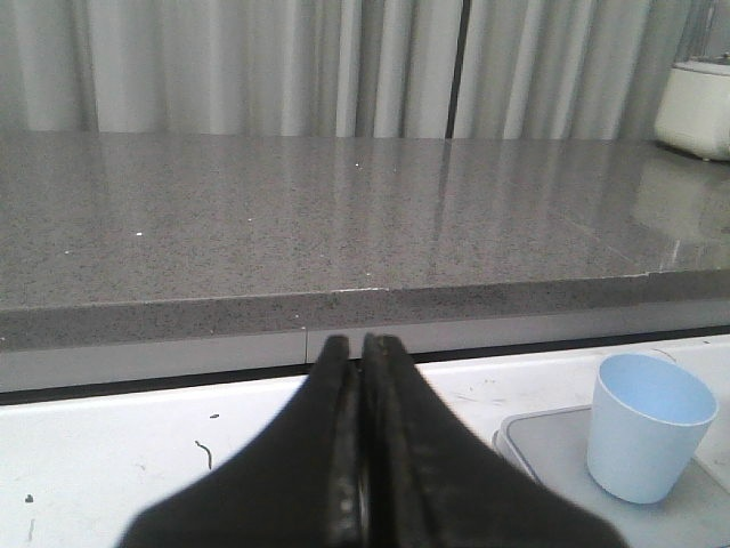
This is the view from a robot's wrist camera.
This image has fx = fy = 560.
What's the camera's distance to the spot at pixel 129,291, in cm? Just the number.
50.7

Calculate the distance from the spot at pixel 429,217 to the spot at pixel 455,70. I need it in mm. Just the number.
553

